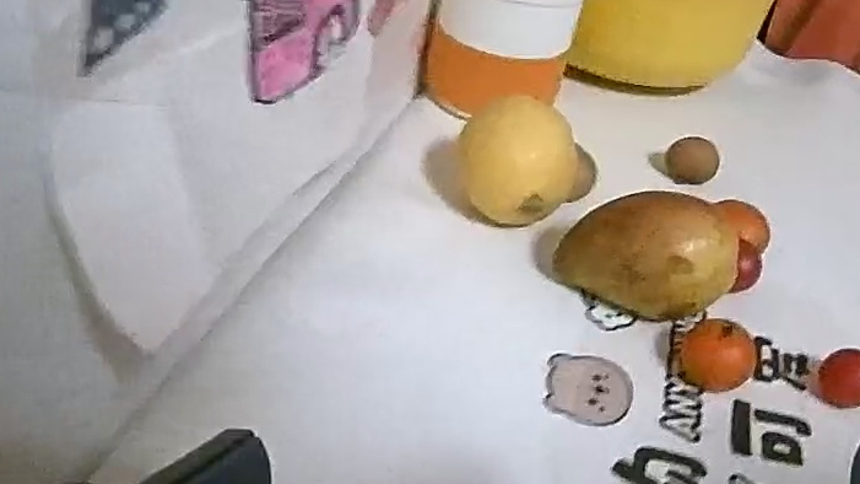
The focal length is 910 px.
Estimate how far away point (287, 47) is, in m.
0.30
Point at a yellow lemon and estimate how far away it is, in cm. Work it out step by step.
Location: (517, 160)
Endpoints: (459, 201), (571, 127)
Size in the image = sqrt((571 - 459)^2 + (201 - 127)^2) = 134 px
Real size: about 6.0 cm
Distance = focal length * real size / size in the image = 910 * 6.0 / 134 = 40.7 cm
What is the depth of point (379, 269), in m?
0.37
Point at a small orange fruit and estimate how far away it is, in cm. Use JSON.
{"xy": [719, 353], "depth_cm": 34.2}
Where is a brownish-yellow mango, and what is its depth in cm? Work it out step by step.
Location: (648, 254)
Endpoints: (579, 220), (732, 285)
Size in the image = sqrt((732 - 579)^2 + (285 - 220)^2) = 166 px
Real size: about 6.8 cm
Distance = focal length * real size / size in the image = 910 * 6.8 / 166 = 37.3 cm
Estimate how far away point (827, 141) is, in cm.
60.3
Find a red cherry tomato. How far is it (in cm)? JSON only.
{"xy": [848, 377], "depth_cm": 35.0}
